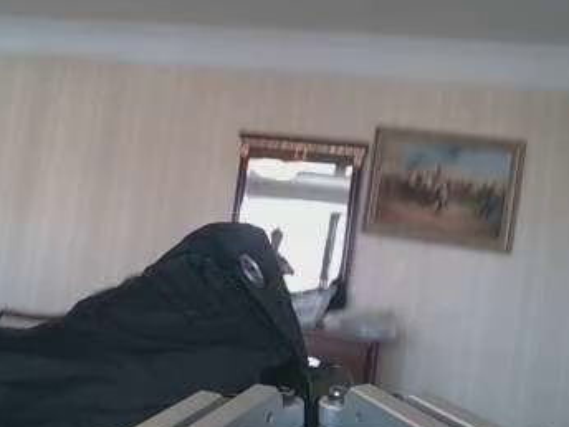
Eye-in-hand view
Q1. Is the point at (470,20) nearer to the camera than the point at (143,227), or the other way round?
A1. Checking the point at (143,227) against the point at (470,20), the one with less depth is the point at (470,20).

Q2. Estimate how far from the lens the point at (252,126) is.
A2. From the lens, the point at (252,126) is about 3.90 metres away.

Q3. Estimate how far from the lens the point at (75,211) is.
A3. In camera coordinates, the point at (75,211) has a depth of 4.07 metres.

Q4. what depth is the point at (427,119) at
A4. From the look of it, the point at (427,119) is 3.70 metres from the camera.

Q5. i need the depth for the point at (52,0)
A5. Measured from the camera, the point at (52,0) is 3.82 metres away.

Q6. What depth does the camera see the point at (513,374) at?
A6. The distance from the camera to the point at (513,374) comes out to 3.47 metres.

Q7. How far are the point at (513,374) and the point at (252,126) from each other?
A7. The direct distance between the point at (513,374) and the point at (252,126) works out to 2.03 metres.

